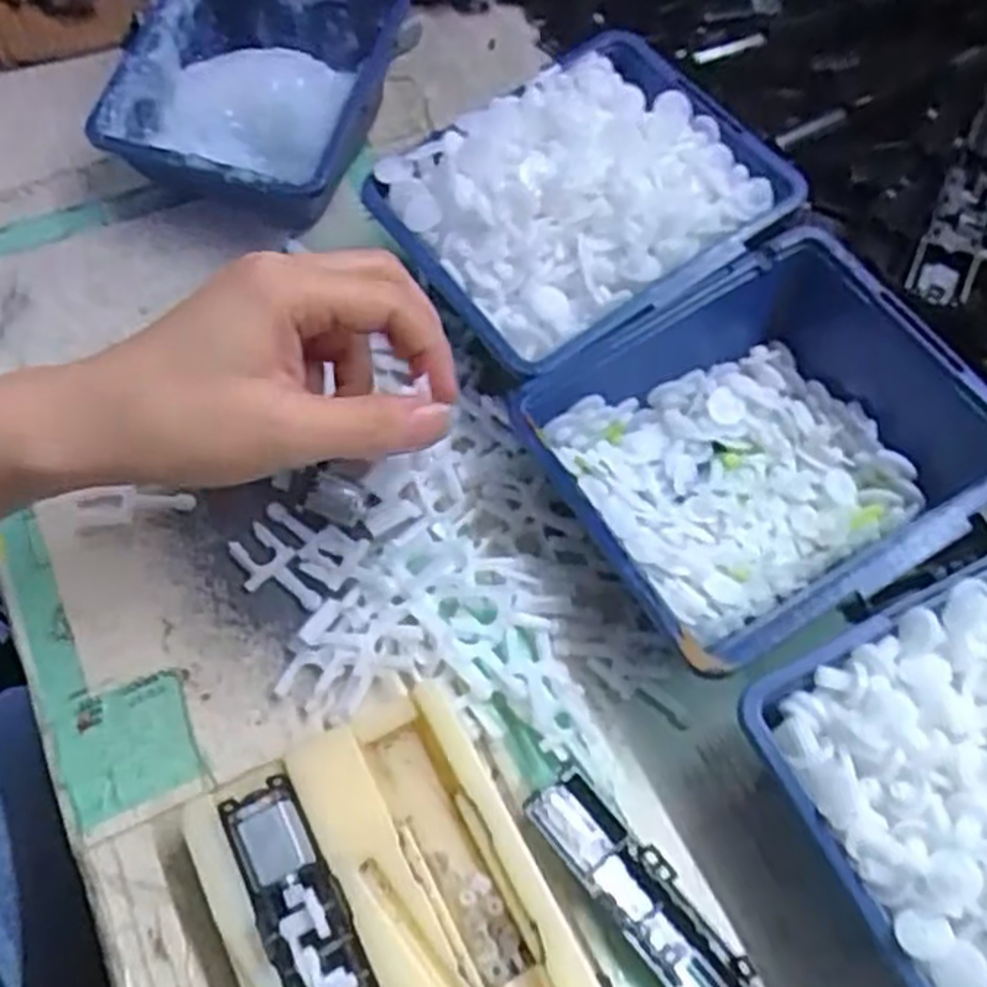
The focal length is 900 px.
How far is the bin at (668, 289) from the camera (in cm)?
37.0
